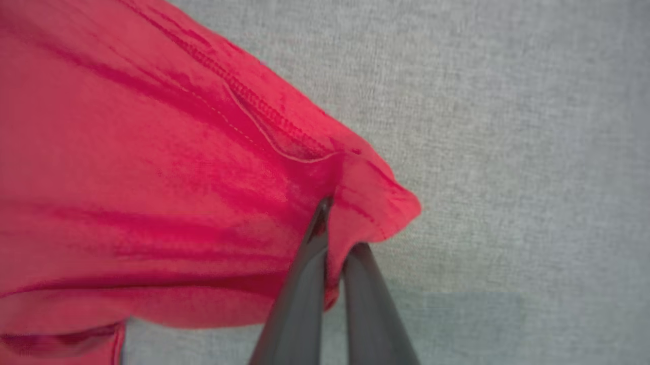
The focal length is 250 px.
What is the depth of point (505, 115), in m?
0.104
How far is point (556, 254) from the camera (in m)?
0.106
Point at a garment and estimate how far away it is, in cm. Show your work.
Pixel: (174, 158)
Opposite edges: (209, 31), (209, 326)
Apparent size = 326 - 31 = 295 px
Actual size ≈ 12.6 cm
Distance = focal length × actual size / apparent size = 250 × 12.6 / 295 = 10.7 cm
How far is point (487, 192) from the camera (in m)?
0.104
